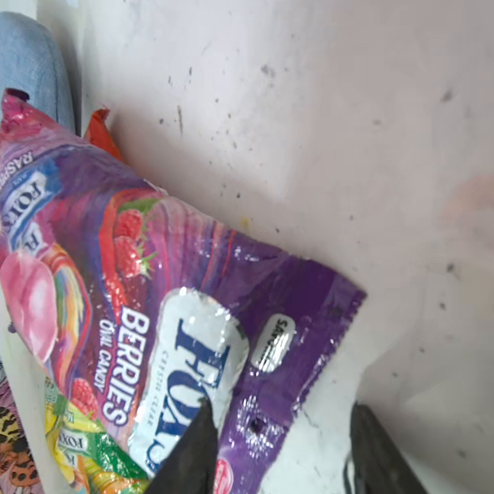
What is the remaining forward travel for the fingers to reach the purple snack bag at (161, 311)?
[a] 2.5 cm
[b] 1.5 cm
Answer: [a] 2.5 cm
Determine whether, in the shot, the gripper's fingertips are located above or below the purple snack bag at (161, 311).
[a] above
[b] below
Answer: [b] below
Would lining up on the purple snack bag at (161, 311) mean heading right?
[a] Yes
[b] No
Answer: [b] No
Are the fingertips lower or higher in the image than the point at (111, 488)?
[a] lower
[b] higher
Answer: [b] higher
